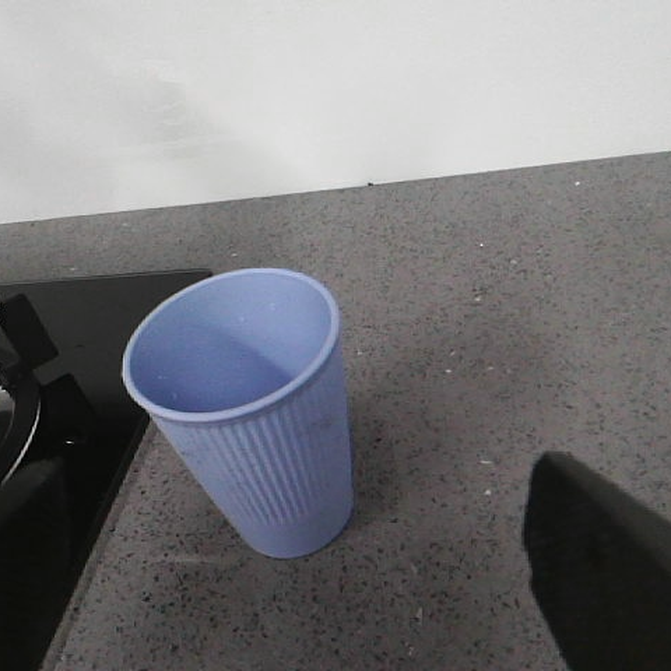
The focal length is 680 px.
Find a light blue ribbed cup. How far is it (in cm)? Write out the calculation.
Location: (234, 364)
Opposite edges: (187, 289), (351, 499)
Span in pixels = sqrt((351 - 187)^2 + (499 - 289)^2) = 266 px
Actual span ≈ 11.3 cm
Depth = focal length * actual span / span in pixels = 680 * 11.3 / 266 = 28.9 cm
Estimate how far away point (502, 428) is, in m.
0.325
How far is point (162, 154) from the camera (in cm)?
54.0
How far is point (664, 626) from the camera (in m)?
0.077
